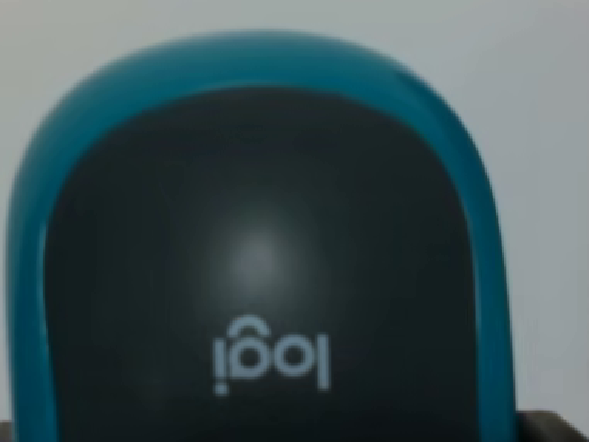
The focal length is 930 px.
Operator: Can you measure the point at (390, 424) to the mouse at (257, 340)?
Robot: 1.6 cm
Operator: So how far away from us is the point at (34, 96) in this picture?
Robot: 21.5 cm
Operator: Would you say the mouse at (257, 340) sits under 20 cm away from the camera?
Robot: yes
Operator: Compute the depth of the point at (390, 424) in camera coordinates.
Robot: 9.7 cm
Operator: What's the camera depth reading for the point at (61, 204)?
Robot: 9.4 cm
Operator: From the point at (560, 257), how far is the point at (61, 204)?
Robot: 15.5 cm
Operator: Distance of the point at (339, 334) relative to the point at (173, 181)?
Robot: 2.3 cm
